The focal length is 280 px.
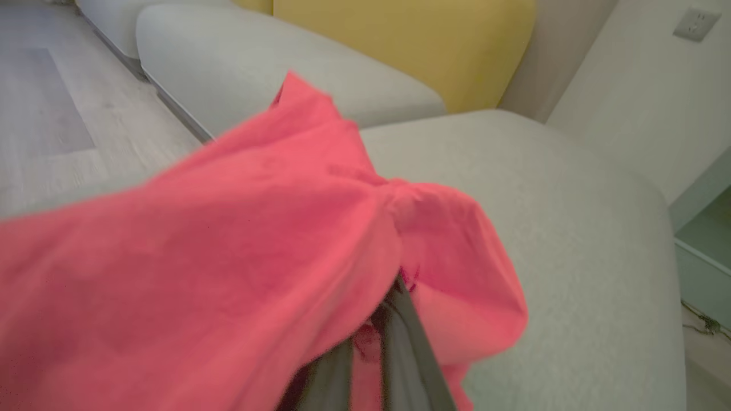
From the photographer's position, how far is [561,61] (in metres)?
0.92

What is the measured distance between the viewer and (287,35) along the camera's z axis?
3.201 feet

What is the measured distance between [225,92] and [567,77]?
106.2cm

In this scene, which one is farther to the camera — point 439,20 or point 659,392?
point 439,20

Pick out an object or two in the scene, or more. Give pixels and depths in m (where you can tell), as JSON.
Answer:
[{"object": "red garment", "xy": [239, 245]}, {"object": "yellow cushion", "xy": [411, 40], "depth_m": 0.971}, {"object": "seat", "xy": [570, 229], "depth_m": 0.366}]

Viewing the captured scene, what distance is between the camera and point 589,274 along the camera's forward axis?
30.2cm

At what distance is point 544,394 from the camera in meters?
0.19

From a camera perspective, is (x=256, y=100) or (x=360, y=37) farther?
(x=360, y=37)

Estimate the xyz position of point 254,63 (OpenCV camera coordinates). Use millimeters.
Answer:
(-272, -354, 700)

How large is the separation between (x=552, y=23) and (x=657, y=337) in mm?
1021

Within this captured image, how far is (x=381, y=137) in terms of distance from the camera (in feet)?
1.55

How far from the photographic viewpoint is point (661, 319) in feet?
0.91

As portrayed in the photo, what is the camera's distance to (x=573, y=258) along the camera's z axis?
12.56 inches

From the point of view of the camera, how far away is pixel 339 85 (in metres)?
0.68

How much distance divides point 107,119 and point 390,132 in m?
1.16

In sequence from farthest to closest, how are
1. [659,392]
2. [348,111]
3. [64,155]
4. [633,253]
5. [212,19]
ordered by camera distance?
1. [212,19]
2. [64,155]
3. [348,111]
4. [633,253]
5. [659,392]

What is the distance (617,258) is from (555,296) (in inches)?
5.73

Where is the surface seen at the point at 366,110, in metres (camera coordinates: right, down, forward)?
(0.003, -0.212, 0.629)
